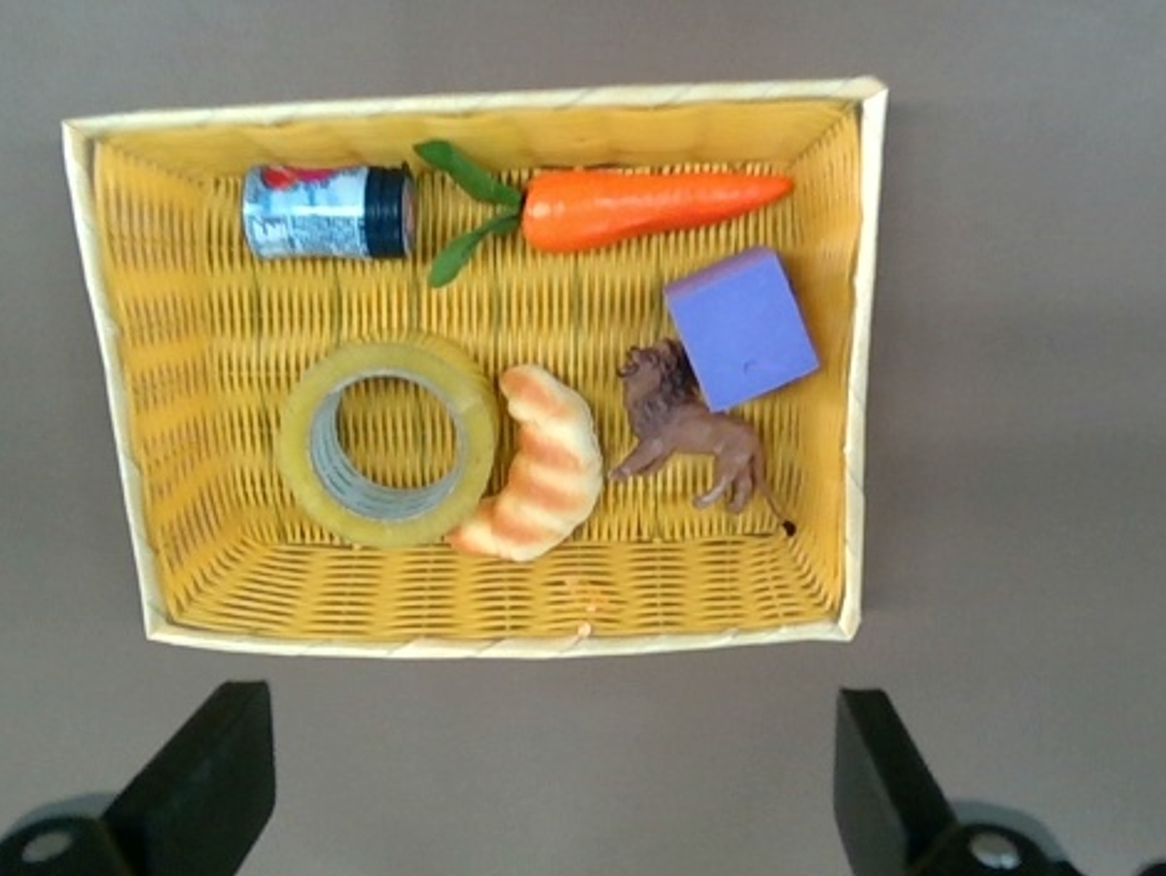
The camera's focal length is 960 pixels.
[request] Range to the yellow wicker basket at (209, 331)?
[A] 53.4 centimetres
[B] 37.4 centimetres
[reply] [A]
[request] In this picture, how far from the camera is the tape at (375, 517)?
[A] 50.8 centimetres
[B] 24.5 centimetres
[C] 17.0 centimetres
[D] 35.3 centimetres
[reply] [A]
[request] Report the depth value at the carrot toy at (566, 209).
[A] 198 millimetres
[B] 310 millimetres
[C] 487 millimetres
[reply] [C]
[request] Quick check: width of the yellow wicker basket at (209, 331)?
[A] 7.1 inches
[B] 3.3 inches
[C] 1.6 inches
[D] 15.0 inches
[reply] [D]
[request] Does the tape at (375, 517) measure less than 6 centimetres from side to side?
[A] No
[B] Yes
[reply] [A]
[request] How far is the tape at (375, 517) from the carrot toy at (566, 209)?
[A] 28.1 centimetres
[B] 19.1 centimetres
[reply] [B]
